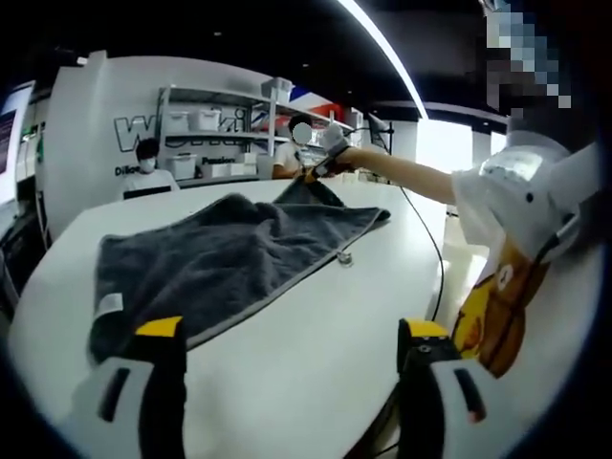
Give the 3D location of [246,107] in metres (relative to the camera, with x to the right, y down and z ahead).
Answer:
(-0.897, -1.984, 2.752)

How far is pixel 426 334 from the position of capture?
0.259 feet

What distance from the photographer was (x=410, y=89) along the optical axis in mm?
2962

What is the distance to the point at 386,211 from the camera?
1.792 ft

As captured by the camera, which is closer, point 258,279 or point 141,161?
point 258,279

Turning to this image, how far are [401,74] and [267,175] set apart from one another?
3069 millimetres

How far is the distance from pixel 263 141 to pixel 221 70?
146.9 cm

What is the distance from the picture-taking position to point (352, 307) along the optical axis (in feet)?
0.672

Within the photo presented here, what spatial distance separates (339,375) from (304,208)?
38.5 cm

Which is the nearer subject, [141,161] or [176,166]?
[141,161]

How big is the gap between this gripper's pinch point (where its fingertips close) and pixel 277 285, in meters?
0.110

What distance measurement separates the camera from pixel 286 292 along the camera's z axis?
0.751ft

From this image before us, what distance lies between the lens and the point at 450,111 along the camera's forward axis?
3506 millimetres

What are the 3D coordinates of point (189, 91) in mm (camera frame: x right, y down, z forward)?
(-1348, -1671, 1718)

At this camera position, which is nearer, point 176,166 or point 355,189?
point 355,189

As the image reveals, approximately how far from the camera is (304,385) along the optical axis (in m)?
0.114

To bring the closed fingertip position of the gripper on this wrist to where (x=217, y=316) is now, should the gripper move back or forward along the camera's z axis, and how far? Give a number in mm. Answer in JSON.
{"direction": "forward", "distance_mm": 46}

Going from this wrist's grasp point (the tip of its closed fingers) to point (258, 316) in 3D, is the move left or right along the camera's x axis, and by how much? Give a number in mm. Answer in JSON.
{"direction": "left", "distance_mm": 40}

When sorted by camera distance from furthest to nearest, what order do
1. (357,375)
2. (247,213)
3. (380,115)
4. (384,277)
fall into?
(380,115) > (247,213) > (384,277) > (357,375)

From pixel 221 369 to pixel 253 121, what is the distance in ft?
11.387

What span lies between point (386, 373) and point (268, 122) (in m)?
3.285

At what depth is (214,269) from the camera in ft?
0.780

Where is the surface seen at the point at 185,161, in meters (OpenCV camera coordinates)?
(-1.279, -0.759, 1.875)

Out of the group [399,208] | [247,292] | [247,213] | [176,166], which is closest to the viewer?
[247,292]

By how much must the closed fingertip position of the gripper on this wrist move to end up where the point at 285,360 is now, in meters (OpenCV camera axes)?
(-0.010, 0.055, 0.013)

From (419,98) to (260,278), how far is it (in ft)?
16.900

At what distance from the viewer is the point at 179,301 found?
177 mm
